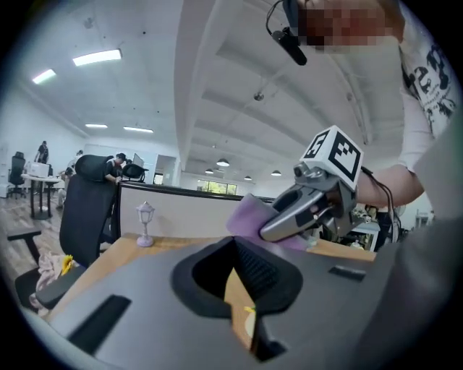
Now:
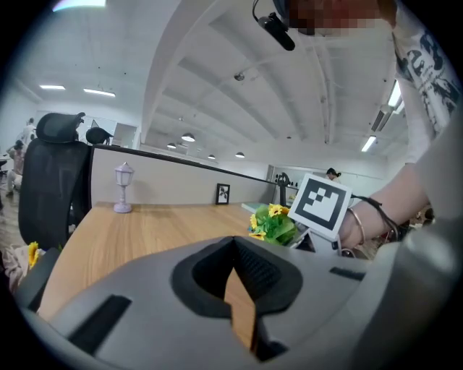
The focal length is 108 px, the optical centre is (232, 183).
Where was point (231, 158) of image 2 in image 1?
[268, 177]
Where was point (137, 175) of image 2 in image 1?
[159, 212]
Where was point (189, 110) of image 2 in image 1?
[220, 137]
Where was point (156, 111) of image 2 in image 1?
[191, 142]
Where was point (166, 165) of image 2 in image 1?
[186, 200]
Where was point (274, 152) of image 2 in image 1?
hidden
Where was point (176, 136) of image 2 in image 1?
[213, 162]
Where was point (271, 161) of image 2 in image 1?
hidden
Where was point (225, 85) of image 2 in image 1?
[248, 108]
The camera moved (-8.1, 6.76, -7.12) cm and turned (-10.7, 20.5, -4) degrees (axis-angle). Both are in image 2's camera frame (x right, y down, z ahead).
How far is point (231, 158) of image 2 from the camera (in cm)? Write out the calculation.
Match in image 1: (268, 177)
Lens distortion: small
Without the rotation = (268, 177) rotated by (10.7, -20.5, 4) degrees = (229, 158)
Shift in x = 229 − 231 = -2 px, too small to triangulate
Estimated depth ≈ 652.6 cm
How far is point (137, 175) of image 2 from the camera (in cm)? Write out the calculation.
Match in image 1: (159, 212)
Lens distortion: too large to triangulate
Estimated depth ≈ 41.6 cm
